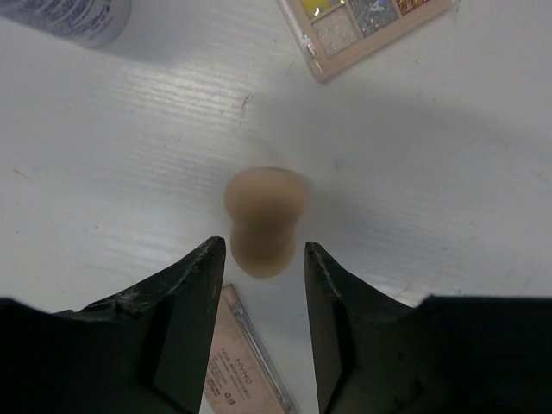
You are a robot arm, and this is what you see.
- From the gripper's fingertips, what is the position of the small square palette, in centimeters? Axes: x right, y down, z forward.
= (3.5, -10.0, 0.8)
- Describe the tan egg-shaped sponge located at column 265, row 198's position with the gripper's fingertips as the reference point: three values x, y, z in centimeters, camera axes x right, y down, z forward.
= (0.1, -2.2, 0.3)
